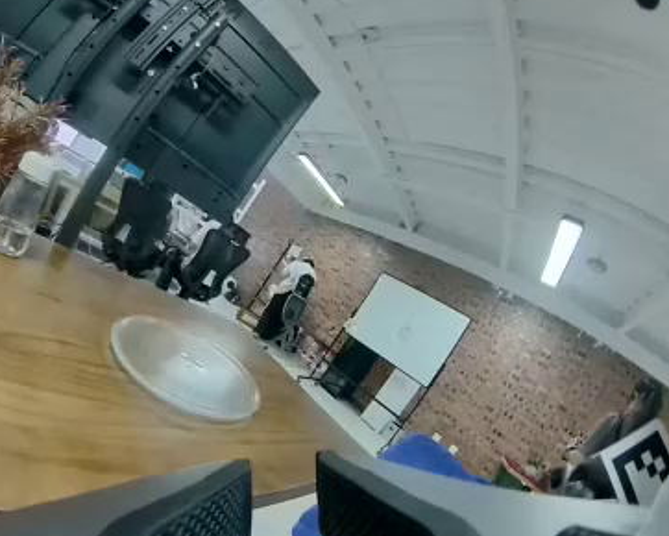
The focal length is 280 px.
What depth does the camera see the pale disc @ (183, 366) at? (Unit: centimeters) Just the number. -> 35
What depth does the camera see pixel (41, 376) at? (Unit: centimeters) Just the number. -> 16
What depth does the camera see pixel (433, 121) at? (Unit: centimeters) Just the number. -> 257
